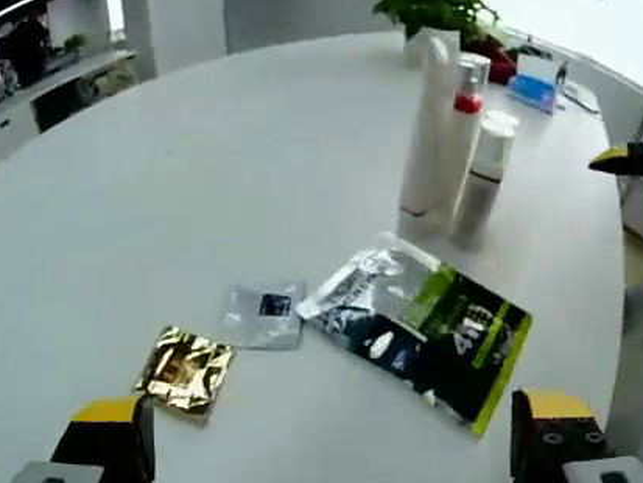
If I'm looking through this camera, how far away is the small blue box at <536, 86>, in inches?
25.1 inches
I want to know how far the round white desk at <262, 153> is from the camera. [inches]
16.6 inches
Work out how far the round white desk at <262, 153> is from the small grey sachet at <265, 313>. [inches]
9.9 inches
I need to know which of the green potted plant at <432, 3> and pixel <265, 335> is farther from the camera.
The green potted plant at <432, 3>
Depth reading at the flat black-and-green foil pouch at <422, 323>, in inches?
9.1 inches
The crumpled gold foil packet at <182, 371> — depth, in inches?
8.0 inches
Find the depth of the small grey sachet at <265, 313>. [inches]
9.5 inches
